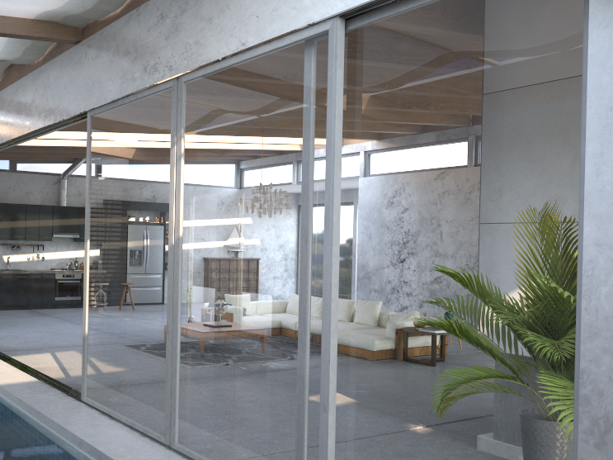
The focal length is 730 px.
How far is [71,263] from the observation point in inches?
644

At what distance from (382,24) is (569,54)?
1.13 m

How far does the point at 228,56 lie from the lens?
478 centimetres

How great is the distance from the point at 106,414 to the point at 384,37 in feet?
13.7

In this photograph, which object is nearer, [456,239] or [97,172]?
[456,239]

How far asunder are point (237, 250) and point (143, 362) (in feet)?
5.36

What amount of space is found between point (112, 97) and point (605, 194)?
15.4ft

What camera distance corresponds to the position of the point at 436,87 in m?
3.47

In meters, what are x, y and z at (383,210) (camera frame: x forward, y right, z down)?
(3.73, 0.39, -0.10)

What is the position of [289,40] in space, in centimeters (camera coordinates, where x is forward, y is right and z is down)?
(427, -10, -109)

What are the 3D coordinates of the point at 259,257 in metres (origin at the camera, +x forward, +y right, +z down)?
(4.46, -0.29, 0.17)

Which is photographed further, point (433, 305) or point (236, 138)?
point (236, 138)

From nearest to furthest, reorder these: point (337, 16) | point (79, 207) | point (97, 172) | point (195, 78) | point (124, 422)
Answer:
point (337, 16) → point (195, 78) → point (124, 422) → point (97, 172) → point (79, 207)

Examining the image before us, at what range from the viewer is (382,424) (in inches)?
145

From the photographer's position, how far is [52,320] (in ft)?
44.4

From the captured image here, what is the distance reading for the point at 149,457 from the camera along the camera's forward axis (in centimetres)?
505

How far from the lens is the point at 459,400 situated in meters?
3.29

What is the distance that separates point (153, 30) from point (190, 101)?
888 millimetres

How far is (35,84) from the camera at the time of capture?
26.6 ft

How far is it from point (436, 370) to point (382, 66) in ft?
5.05

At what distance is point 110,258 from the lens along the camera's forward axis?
20.7 ft

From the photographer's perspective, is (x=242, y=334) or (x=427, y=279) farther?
(x=242, y=334)

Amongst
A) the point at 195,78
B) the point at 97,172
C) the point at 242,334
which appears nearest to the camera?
the point at 242,334
